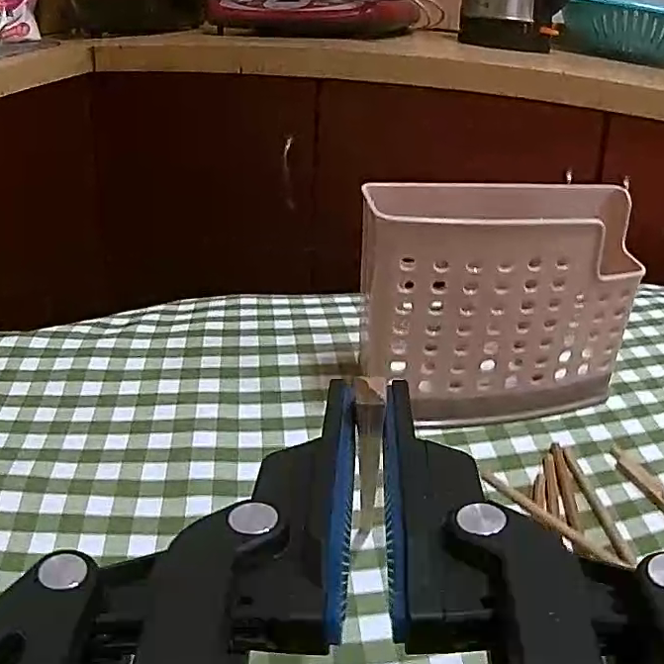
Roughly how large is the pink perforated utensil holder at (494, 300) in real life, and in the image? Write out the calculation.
Physical size: about 15.8 cm
Opposite edges: (500, 420), (503, 183)
Size in pixels = sqrt((503 - 500)^2 + (420 - 183)^2) = 237 px
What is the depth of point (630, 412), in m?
0.404
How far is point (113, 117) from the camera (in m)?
0.837
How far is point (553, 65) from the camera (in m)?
0.724
